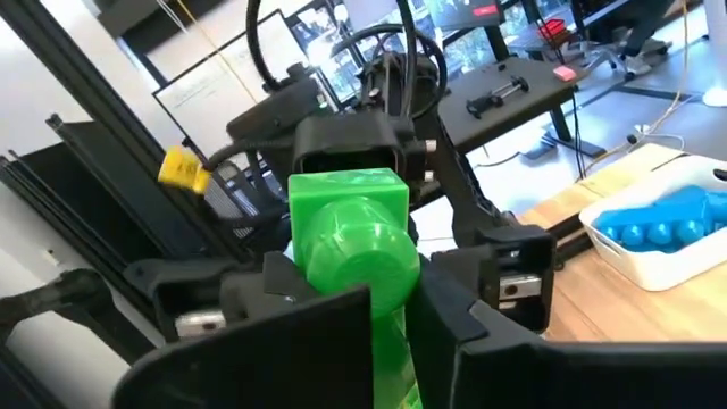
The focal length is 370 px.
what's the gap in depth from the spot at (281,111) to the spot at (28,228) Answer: approx. 2.1 meters
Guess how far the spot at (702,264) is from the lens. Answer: approx. 0.5 meters
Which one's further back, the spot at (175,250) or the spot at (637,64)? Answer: the spot at (637,64)
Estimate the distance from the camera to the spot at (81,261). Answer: approx. 2.4 meters
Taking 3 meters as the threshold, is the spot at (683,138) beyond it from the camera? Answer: no
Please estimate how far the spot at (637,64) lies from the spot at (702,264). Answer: approx. 3.0 meters
